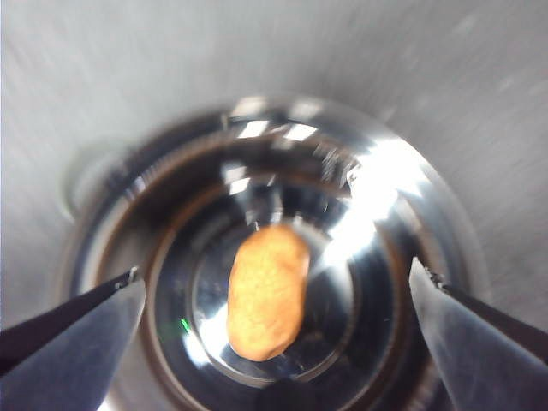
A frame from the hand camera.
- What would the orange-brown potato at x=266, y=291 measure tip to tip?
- 0.090 metres.
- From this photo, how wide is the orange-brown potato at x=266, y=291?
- Best guess: 0.051 metres.
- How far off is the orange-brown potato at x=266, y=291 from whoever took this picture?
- It's about 0.242 metres away.
